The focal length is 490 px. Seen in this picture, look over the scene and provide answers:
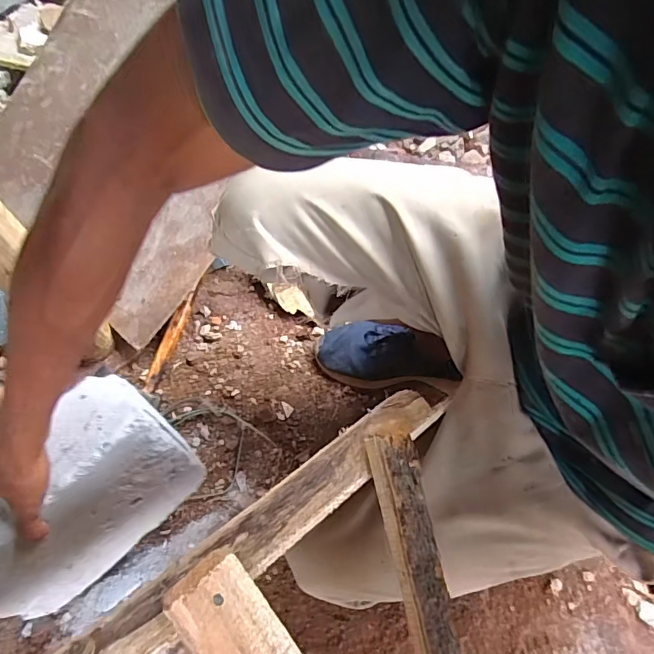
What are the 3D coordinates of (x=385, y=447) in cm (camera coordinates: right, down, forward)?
(4.8, 10.9, 44.4)

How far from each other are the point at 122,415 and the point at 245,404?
276mm

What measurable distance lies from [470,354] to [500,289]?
66 millimetres

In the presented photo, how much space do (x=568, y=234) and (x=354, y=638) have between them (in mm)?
601

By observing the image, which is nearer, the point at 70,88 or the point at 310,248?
the point at 310,248

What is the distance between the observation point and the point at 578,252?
21.7cm

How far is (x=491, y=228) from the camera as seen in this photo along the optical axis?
0.49m

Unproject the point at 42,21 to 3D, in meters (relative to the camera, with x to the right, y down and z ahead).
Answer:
(-0.613, -0.648, 1.020)

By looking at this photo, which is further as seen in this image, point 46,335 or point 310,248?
point 310,248

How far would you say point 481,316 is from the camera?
19.61 inches

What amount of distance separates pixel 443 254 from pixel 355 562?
330 millimetres

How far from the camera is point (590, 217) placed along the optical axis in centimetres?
20.6

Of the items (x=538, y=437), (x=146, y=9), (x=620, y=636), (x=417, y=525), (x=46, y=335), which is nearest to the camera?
(x=46, y=335)

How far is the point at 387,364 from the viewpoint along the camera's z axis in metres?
0.77

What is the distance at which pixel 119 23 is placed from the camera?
78.2cm

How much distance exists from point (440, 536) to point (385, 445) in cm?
12.7

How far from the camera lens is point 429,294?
1.641 feet

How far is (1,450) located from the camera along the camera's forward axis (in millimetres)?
357

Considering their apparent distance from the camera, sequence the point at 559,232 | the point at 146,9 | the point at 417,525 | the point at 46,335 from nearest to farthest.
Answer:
the point at 559,232
the point at 46,335
the point at 417,525
the point at 146,9

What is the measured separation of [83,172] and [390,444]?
327 millimetres

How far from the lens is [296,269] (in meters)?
0.46

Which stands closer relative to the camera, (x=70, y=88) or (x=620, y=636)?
(x=620, y=636)

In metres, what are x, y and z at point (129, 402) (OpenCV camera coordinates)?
(-0.202, 0.078, 0.473)
